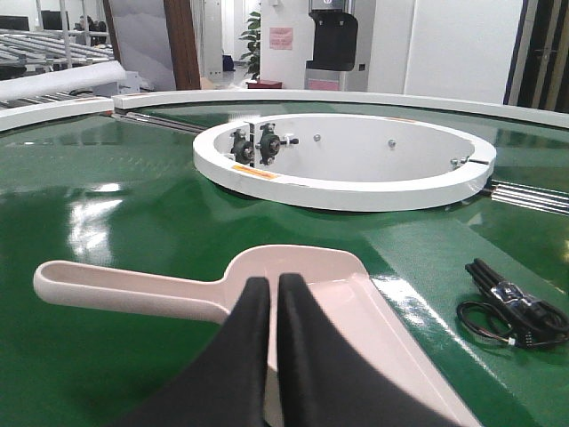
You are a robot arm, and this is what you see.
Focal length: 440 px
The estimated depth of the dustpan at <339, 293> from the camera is seventeen inches.
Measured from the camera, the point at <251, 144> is forty inches away.
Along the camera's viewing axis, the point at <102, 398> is twelve inches out.
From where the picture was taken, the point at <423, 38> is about one hundred thirty-nine inches away.
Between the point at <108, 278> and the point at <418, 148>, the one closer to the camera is the point at <108, 278>.
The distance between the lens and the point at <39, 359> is fourteen inches.
